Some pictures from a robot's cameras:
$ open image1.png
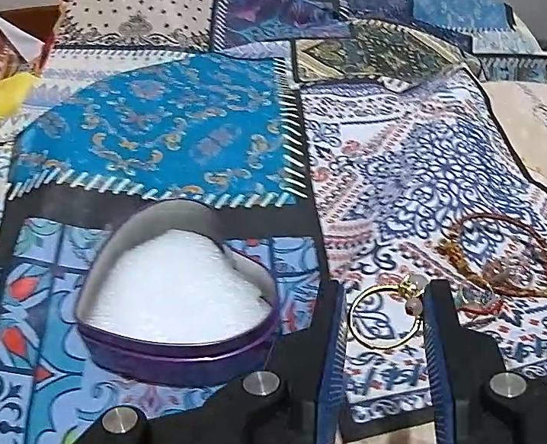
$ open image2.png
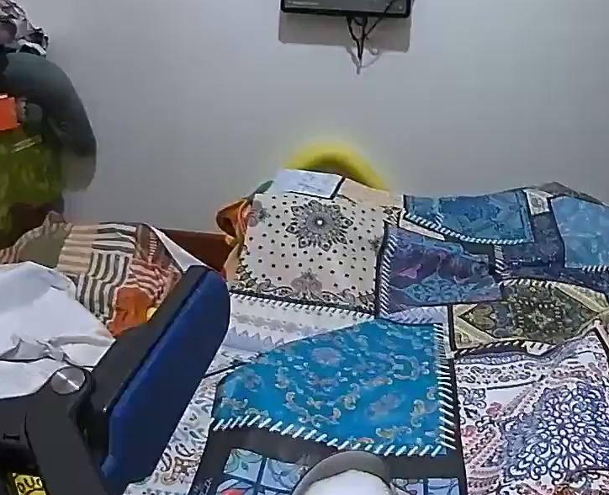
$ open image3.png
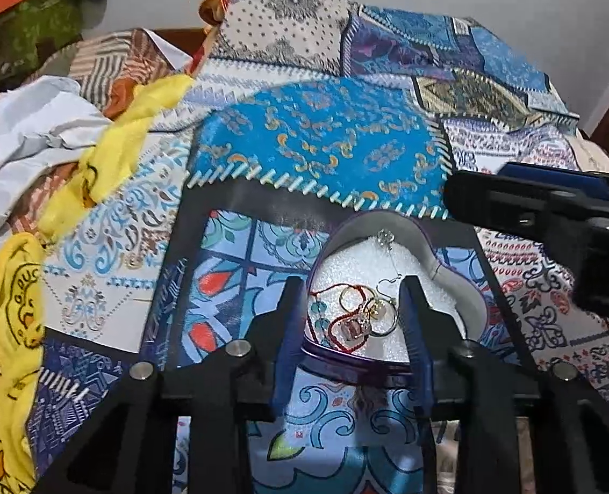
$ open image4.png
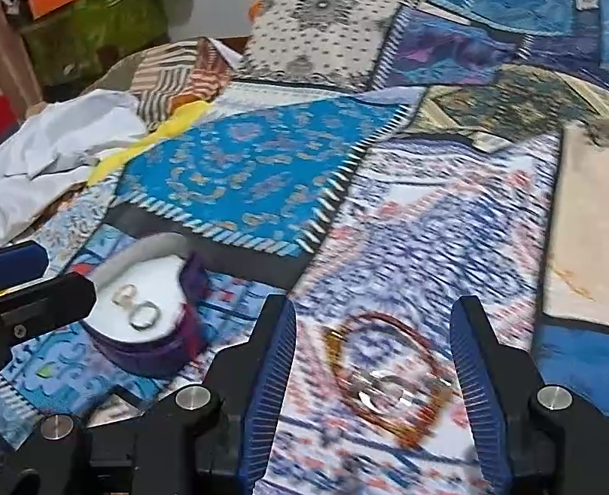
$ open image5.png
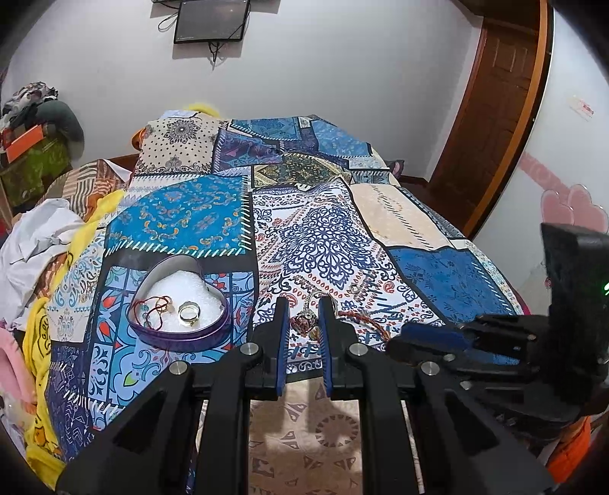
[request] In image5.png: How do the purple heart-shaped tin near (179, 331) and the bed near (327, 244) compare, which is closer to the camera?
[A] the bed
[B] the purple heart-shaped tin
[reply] B
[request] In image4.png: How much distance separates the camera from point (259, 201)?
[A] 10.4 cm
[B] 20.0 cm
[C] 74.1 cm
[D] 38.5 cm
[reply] D
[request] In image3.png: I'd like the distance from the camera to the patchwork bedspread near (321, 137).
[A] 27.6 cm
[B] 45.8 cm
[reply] A
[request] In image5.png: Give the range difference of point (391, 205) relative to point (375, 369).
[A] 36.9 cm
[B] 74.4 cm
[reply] A
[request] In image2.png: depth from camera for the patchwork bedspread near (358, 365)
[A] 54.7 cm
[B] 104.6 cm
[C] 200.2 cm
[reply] A
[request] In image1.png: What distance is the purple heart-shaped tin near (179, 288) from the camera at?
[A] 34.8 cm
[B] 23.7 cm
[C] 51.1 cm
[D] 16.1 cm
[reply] B
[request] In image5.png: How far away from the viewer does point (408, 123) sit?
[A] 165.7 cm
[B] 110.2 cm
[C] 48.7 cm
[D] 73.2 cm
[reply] A
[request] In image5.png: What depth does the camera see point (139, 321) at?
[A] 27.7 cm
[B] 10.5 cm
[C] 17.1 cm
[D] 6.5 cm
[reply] C
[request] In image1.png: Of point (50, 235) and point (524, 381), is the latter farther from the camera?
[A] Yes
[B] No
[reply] B
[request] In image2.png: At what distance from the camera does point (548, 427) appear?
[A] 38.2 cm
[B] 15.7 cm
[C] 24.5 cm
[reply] A
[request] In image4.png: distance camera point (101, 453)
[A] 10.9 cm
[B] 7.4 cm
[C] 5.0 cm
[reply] B
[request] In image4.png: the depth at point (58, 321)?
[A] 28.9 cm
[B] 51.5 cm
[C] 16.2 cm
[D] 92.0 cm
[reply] C
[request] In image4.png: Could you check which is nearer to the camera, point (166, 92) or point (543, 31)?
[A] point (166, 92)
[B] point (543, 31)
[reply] B
